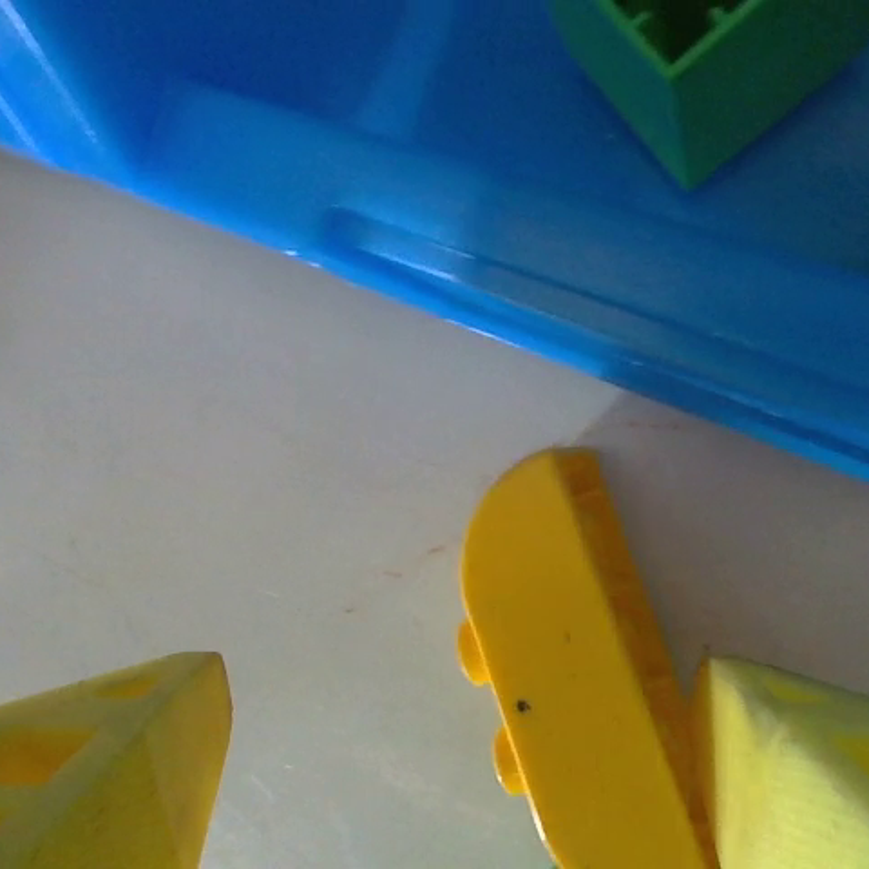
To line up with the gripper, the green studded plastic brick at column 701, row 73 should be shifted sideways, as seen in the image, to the left.
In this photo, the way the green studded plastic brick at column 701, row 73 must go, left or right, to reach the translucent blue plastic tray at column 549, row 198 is left.
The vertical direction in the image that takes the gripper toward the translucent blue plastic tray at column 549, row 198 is up.
